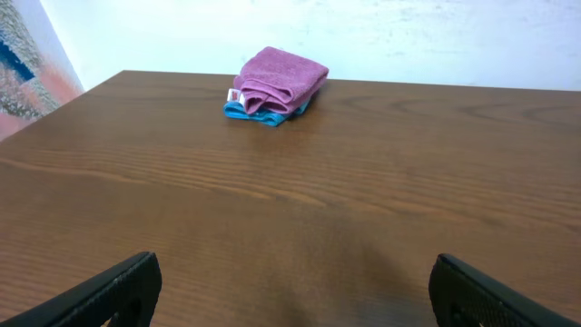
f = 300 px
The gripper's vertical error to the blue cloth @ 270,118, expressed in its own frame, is 67mm down.
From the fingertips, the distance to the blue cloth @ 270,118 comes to 383mm.
